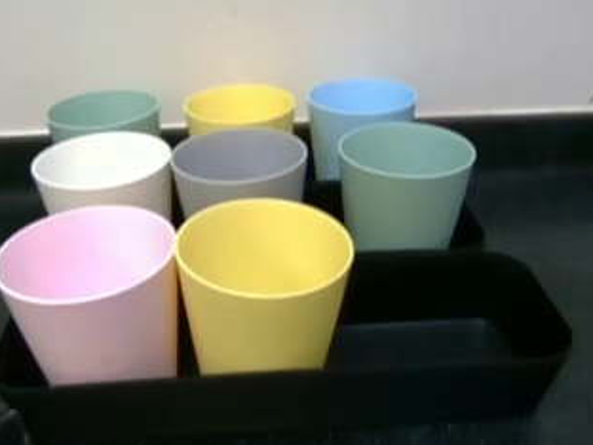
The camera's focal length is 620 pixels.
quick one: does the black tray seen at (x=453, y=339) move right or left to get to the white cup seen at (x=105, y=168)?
Left
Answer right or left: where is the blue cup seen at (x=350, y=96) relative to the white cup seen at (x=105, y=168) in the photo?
Right
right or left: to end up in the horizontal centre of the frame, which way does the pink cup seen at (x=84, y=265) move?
Right
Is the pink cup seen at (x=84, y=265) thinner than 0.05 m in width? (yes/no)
No
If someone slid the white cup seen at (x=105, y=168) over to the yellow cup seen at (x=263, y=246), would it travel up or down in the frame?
Down
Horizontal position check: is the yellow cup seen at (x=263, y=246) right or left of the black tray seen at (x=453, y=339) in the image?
Left
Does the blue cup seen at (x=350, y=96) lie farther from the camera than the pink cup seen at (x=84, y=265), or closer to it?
Farther
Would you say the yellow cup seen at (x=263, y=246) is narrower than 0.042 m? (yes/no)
No
